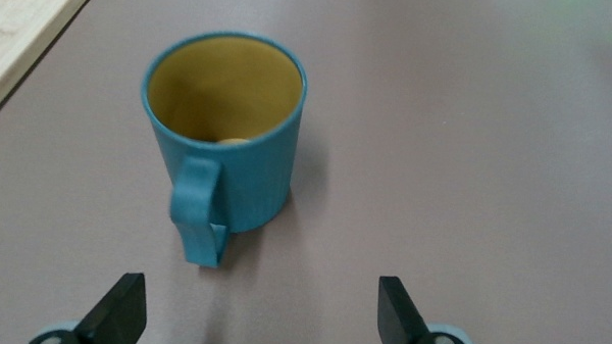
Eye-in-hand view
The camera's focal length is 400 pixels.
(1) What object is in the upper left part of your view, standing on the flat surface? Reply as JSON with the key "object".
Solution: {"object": "mug"}
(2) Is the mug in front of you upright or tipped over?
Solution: Upright
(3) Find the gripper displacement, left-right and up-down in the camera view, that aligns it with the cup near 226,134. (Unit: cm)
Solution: Centering the claw on the cup near 226,134 means moving it 3.3 centimeters left and 5.1 centimeters up.
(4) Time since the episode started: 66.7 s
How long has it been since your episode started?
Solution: 66.7 s
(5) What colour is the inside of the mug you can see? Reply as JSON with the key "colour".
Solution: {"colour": "yellow"}
